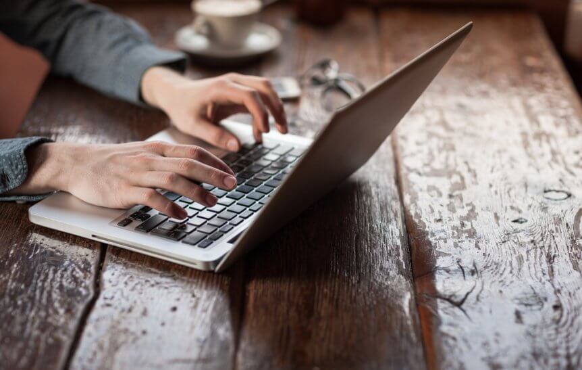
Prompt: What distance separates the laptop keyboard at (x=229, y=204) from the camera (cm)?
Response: Its depth is about 90.4 cm.

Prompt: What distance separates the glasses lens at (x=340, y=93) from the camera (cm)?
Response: Its depth is about 119.7 cm.

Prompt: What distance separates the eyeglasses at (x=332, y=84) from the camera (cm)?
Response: Its depth is about 119.4 cm.

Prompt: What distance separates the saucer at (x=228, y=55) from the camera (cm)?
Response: Its depth is about 126.0 cm.

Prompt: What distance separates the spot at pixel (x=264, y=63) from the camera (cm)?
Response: Its depth is about 127.9 cm.

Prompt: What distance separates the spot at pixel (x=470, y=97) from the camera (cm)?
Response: Its depth is about 118.4 cm.

